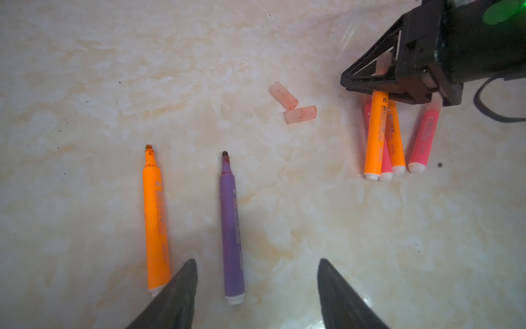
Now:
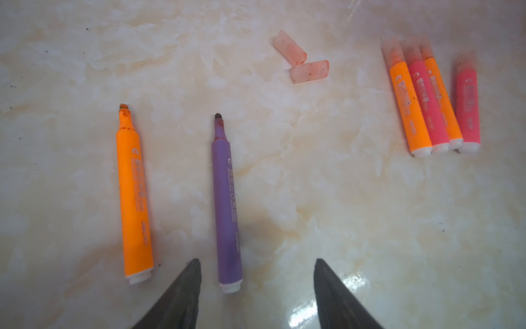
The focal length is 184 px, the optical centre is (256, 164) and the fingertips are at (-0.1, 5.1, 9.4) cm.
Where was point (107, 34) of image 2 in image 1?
[135, 86]
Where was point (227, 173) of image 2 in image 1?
[232, 202]
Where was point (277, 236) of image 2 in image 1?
[274, 256]
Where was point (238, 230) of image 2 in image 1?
[241, 250]
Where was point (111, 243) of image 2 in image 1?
[136, 261]
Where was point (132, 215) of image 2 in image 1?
[155, 239]
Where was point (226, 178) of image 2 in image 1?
[232, 206]
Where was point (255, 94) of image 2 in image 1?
[255, 133]
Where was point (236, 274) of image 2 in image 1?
[239, 289]
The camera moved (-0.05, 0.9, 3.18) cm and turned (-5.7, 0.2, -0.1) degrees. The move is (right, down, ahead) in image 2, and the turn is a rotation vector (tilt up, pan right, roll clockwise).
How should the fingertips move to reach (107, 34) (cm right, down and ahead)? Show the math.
Same point in image 1: (135, 86)
Lens distortion: small
Without the rotation = (135, 86) rotated by (5.7, -0.2, 0.1) degrees = (128, 63)
Disparity in y = 63 - 34 = 29 px
Pixels from centre = 63 - 164 = -101 px
Depth = (focal length * move down - pixels from centre * move ahead) / disparity = (184 * 0.9 - (-101) * 3.18) / 29 = (165.6 - (-321.18)) / 29 = 486.78 / 29 = 16.8 cm
Right of the camera: about -13.6 cm
Down from the camera: about -11.1 cm
From the fingertips = (right, down, depth) - fingertips = (-13.6, -11.1, 16.8) - (-0.1, 5.1, 9.4) = (-13.5, -16.2, 7.4) cm
Between the fingers? no
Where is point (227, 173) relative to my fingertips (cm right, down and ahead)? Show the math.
Same point in image 1: (232, 202)
Lens distortion: small, but non-square pixels can throw off triangulation
Depth: about 13.6 cm
Right of the camera = (x - centre x) * depth / focal length = (227 - 256) * 13.6 / 184 = -2.1 cm
Down from the camera = (y - centre y) * depth / focal length = (173 - 164) * 13.6 / 184 = 0.7 cm
From the fingertips = (right, down, depth) - fingertips = (-2.1, 0.7, 13.6) - (-0.1, 5.1, 9.4) = (-2.0, -4.4, 4.2) cm
Between the fingers? no
